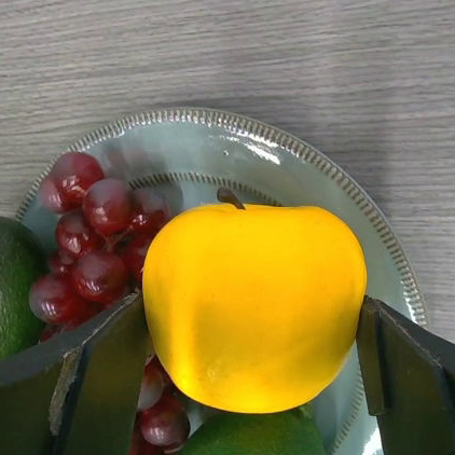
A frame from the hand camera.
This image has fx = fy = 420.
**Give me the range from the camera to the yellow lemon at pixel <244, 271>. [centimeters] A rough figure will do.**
approximately 12 centimeters

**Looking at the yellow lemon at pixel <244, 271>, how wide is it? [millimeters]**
approximately 68 millimeters

